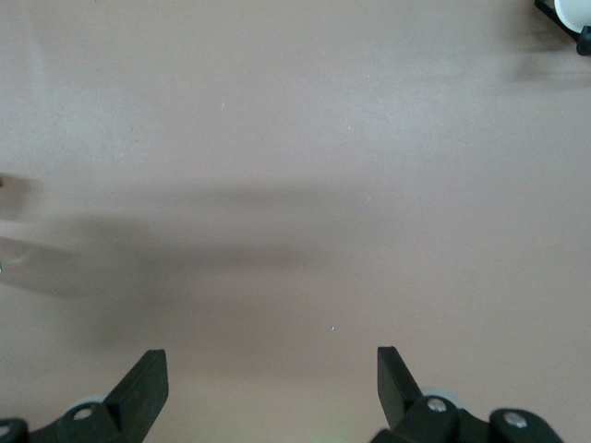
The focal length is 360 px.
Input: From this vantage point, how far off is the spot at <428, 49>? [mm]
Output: 497
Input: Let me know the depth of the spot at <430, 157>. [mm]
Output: 528
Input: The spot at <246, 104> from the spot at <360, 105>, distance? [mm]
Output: 171
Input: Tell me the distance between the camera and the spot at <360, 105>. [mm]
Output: 523
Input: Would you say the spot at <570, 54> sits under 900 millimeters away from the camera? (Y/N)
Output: Y.
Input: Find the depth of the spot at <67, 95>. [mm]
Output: 565
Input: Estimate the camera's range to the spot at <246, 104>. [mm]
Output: 540
